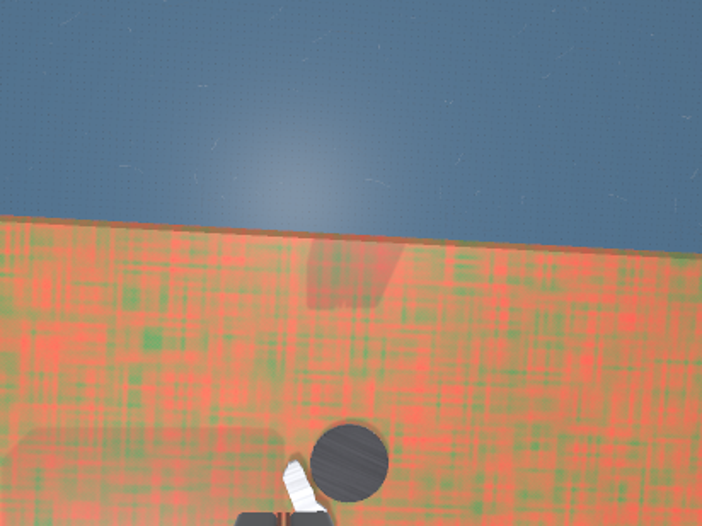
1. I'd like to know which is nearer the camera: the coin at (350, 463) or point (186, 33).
the coin at (350, 463)
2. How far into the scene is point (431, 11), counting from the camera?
38.6 inches
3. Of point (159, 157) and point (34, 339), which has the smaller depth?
point (34, 339)
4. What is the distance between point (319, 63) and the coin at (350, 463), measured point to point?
32.2 inches
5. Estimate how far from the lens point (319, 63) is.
37.8 inches
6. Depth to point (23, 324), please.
7.9 inches
